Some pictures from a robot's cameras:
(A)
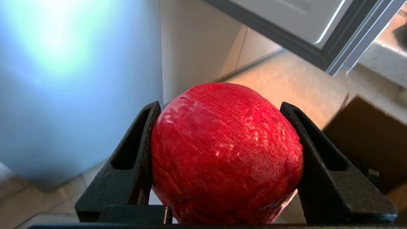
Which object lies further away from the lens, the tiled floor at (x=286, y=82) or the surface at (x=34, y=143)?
tiled floor at (x=286, y=82)

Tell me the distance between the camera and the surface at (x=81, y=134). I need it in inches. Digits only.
31

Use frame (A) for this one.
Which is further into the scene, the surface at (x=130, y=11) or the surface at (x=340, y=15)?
surface at (x=130, y=11)

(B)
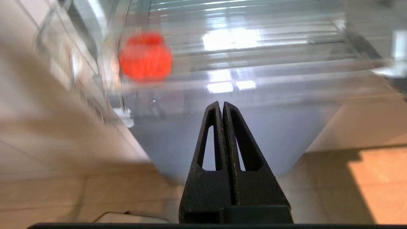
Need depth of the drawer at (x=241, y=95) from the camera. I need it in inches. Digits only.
19

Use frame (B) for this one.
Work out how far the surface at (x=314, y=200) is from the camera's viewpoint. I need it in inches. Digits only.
38

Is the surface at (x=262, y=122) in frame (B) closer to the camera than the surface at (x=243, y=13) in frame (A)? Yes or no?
no

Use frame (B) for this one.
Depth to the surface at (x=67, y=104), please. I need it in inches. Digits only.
24

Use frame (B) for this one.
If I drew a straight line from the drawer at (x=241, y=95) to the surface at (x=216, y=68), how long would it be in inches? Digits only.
4

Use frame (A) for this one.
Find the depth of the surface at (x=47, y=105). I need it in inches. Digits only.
25

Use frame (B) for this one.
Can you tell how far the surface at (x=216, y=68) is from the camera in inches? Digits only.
17

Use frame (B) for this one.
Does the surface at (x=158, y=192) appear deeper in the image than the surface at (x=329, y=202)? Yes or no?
yes

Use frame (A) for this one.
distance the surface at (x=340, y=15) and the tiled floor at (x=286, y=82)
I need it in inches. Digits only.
53

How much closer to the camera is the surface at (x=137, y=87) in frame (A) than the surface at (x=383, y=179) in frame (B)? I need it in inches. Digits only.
6

